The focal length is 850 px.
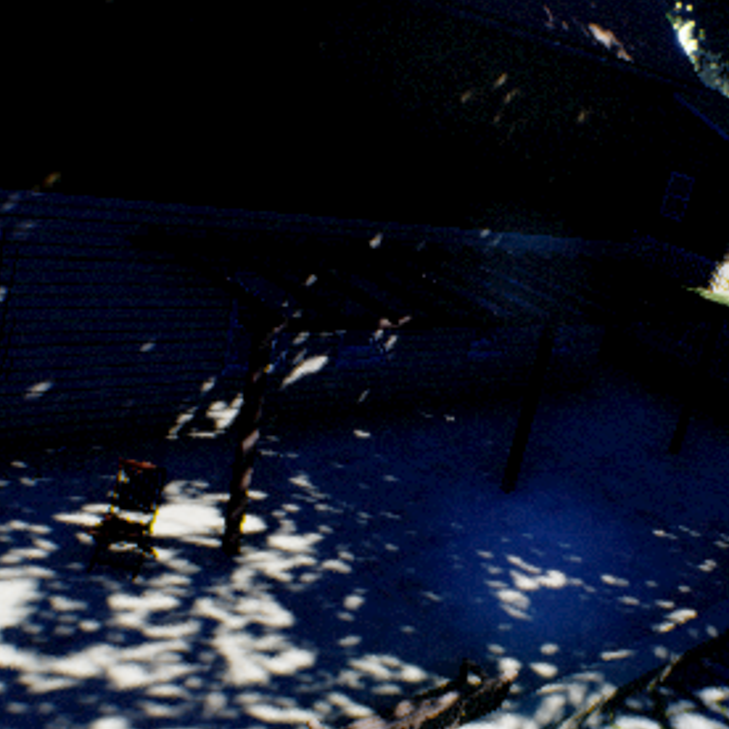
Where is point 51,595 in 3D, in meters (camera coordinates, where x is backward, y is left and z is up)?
(-9.60, 3.16, -2.46)

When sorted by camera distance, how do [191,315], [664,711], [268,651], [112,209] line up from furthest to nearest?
[191,315], [112,209], [268,651], [664,711]

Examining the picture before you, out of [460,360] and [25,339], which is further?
[460,360]

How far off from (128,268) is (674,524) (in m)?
9.18

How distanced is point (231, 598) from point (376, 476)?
12.6 feet

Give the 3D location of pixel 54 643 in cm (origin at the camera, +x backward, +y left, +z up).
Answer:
(-891, 292, -275)

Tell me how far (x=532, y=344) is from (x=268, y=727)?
1089 cm

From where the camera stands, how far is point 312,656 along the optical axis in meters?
9.17

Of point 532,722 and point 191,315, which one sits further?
point 191,315

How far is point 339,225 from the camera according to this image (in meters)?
13.6

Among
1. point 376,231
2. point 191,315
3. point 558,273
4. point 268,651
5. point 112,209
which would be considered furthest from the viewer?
point 558,273

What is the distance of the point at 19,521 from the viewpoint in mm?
10804

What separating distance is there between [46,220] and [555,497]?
27.1 ft

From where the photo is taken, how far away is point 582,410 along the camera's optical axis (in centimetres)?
1765

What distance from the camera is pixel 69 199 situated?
11.4m

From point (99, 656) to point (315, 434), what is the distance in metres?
6.05

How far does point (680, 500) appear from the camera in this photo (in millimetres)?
14235

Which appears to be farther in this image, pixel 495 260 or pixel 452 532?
pixel 495 260

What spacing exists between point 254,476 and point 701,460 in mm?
9025

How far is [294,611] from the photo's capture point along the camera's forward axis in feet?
32.3

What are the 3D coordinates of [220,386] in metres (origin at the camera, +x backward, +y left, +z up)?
(-13.62, 2.06, -0.38)

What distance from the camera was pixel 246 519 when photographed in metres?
11.6

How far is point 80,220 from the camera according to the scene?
37.9 feet
